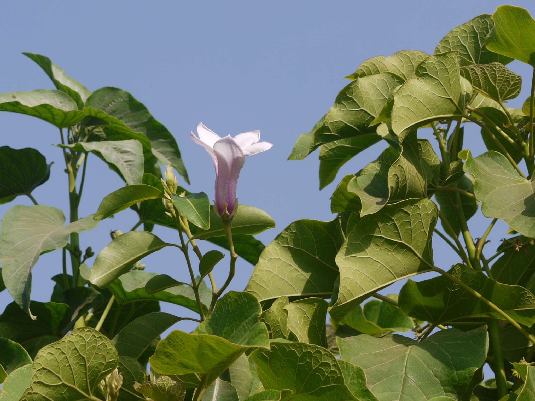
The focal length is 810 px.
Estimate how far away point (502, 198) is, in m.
0.530
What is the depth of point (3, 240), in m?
0.662
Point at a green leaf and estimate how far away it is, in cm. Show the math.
Pixel: (384, 251)
Edges: (329, 311), (432, 202)
Span in the image = √((432 - 329)² + (311 - 202)²) = 150 px
True span ≈ 9.9 cm
Distance = focal length × true span / span in the image = 810 × 9.9 / 150 = 53.5 cm
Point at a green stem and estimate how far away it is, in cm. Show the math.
Pixel: (189, 265)
Edges: (174, 208), (203, 319)
Span in the image = √((203 - 174)² + (319 - 208)²) = 115 px
True span ≈ 7.5 cm
Distance = focal length × true span / span in the image = 810 × 7.5 / 115 = 52.8 cm
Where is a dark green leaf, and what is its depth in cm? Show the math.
Pixel: (299, 261)
Edges: (255, 294), (341, 229)
Span in the image = √((341 - 255)² + (294 - 229)²) = 108 px
True span ≈ 7.7 cm
Distance = focal length × true span / span in the image = 810 × 7.7 / 108 = 57.8 cm
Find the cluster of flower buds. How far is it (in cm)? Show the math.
Pixel: (169, 191)
Edges: (169, 165), (170, 217)
Span in the image = √((170 - 169)² + (217 - 165)²) = 52 px
True span ≈ 3.5 cm
Distance = focal length × true span / span in the image = 810 × 3.5 / 52 = 54.5 cm
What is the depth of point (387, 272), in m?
0.536
